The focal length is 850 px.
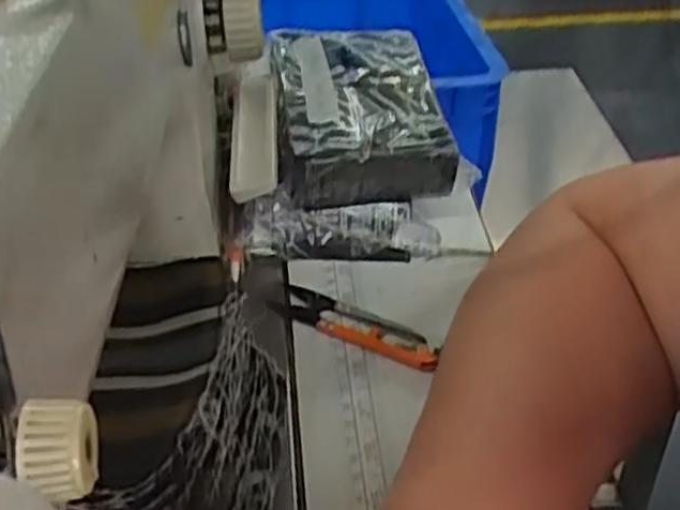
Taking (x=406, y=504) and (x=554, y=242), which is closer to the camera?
(x=406, y=504)

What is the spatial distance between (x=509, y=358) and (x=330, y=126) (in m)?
0.186

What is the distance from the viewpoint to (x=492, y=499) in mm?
273

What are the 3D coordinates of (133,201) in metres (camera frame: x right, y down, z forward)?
(-0.086, -0.022, 0.358)

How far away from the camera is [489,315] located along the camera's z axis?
368 millimetres

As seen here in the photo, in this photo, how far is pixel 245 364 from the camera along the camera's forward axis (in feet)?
1.124

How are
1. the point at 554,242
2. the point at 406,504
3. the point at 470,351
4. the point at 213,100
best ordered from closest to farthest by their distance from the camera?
the point at 406,504 → the point at 470,351 → the point at 554,242 → the point at 213,100

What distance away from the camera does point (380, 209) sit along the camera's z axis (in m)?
0.478

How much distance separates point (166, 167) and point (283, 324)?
12.9 centimetres

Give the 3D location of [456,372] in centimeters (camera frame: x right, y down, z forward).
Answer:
(4.7, 4.8, 34.3)

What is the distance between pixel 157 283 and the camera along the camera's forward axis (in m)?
0.350

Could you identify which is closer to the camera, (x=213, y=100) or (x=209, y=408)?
(x=209, y=408)

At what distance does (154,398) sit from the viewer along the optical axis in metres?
0.322

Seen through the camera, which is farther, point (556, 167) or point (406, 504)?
point (556, 167)

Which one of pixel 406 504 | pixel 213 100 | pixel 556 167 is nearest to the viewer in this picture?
pixel 406 504

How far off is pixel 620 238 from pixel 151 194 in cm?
20.2

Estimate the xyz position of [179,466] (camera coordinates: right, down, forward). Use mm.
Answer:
(-54, 71, 285)

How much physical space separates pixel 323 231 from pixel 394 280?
0.048 m

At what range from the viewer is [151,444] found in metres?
0.296

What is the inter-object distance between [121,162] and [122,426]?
0.332 ft

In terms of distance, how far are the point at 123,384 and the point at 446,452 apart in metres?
0.125

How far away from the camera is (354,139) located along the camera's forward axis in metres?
0.465

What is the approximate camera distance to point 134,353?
1.105 ft
